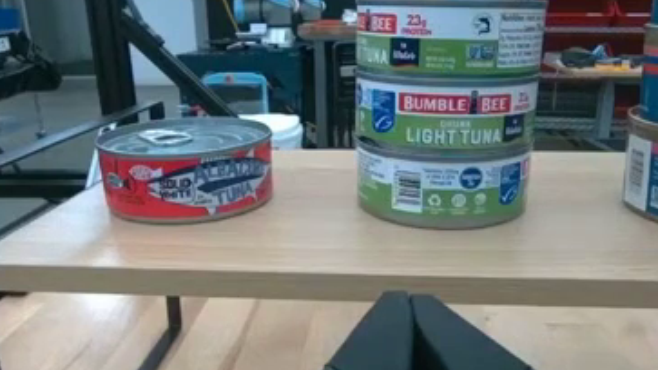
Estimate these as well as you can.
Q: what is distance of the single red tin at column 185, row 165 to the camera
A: approx. 10.3 in
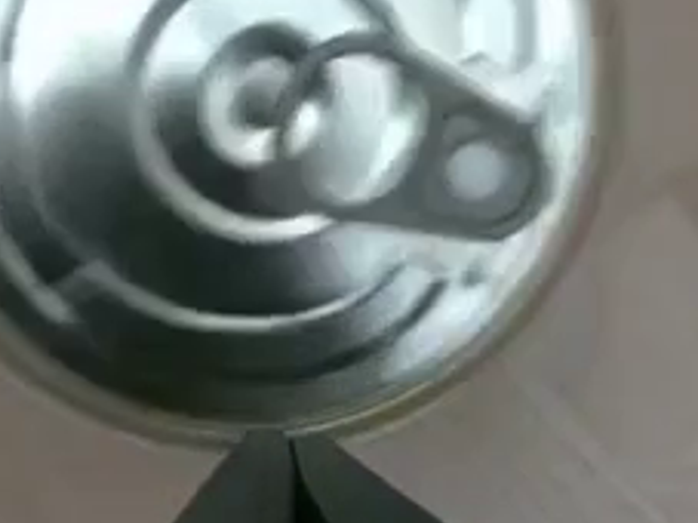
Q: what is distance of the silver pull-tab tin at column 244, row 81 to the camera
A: approx. 6.0 in
